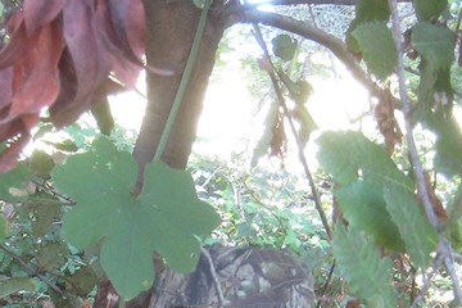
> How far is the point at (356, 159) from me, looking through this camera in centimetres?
86.6 cm
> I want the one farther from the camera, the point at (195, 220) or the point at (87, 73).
the point at (195, 220)
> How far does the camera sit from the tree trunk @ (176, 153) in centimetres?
115.3 cm
